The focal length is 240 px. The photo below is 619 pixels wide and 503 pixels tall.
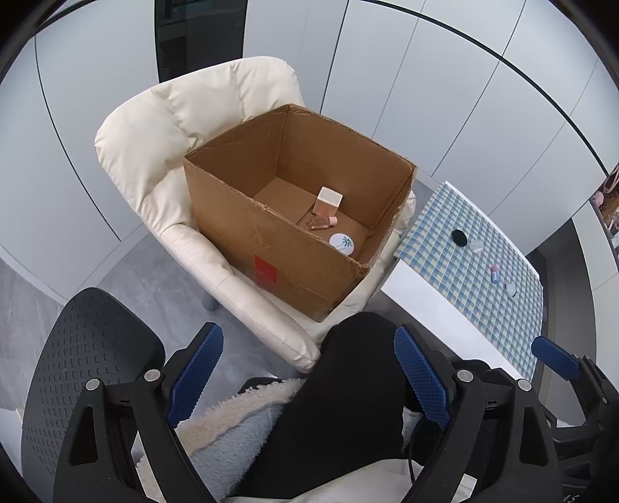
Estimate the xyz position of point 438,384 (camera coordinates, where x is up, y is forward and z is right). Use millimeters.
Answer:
(-43, 67, 46)

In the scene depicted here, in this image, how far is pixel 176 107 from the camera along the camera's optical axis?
33.1 centimetres

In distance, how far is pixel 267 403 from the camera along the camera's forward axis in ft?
0.893

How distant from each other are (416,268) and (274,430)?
420mm

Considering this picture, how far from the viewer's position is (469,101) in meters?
0.825

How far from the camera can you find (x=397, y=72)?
95.7 centimetres

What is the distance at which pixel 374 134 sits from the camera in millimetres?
1364

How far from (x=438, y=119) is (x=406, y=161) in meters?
1.052

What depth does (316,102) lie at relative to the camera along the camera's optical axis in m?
1.342

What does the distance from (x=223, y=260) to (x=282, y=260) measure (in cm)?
9.8

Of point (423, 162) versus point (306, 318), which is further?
point (423, 162)

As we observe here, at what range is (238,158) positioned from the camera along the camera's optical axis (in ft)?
1.321

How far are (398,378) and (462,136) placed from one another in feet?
4.440

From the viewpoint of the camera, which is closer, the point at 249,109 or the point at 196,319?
the point at 249,109

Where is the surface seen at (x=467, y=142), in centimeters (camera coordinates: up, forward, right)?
(68.4, 100.5, 90.8)

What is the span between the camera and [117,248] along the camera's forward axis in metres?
0.771

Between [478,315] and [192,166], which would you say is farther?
[478,315]

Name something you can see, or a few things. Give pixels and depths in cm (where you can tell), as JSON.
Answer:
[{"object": "black mesh office chair", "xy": [89, 368]}, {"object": "padded cream armchair", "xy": [163, 155], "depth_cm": 32.7}, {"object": "open cardboard box", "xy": [279, 248], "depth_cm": 30.8}]
